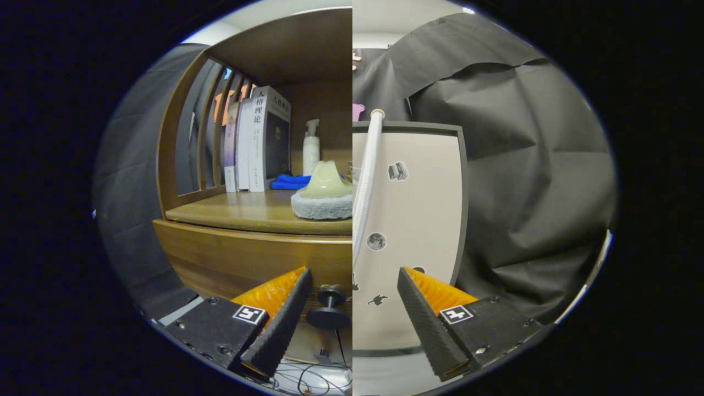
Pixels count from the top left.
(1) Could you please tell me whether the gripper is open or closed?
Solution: It is open.
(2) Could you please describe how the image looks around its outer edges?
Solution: Black, with a curved fisheye border.
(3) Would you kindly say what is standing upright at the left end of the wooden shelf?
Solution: Those are a few books standing side by side.
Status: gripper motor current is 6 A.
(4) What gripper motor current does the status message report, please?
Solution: 6 A.
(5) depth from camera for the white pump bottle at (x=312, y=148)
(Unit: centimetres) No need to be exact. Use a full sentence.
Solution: The white pump bottle at (x=312, y=148) sits 42 cm from the camera.
